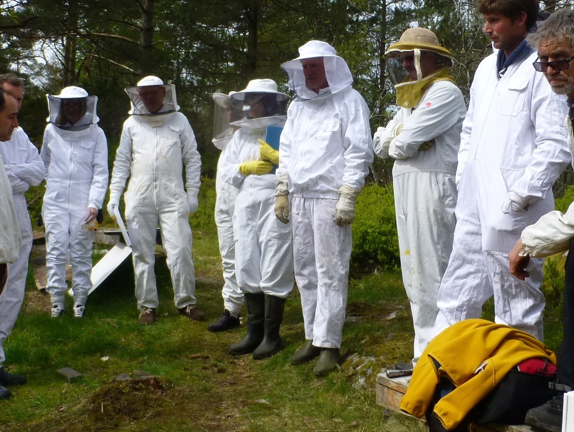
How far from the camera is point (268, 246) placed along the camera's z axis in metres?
6.39

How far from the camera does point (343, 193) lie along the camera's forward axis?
5397 mm

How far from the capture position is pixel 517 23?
3.96m

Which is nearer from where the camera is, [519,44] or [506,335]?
[506,335]

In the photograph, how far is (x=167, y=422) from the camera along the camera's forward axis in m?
4.81

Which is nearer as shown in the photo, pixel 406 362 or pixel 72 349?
pixel 406 362

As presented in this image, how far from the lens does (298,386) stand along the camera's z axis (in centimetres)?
548

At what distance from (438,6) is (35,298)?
42.1ft

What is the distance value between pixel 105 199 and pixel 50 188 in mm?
13180

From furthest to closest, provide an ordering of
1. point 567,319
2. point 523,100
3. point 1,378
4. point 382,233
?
point 382,233, point 1,378, point 523,100, point 567,319

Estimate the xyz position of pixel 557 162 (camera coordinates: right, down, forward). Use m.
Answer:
(1.37, -0.27, 3.58)

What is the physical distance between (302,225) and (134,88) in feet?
10.3

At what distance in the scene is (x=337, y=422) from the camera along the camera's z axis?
184 inches

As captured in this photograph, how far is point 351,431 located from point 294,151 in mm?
2312

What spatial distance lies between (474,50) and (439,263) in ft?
31.9

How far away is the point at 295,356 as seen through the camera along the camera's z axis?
5952 mm

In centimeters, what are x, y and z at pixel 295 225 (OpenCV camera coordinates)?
(7, 8, 582)

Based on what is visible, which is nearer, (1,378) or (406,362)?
(406,362)

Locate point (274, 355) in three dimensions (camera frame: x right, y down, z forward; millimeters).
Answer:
(-104, 1210, 6295)

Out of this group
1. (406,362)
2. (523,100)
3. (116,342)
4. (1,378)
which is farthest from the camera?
(116,342)

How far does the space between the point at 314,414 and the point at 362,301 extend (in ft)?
9.59

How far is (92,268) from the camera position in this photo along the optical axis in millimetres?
9026

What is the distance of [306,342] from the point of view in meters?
6.08
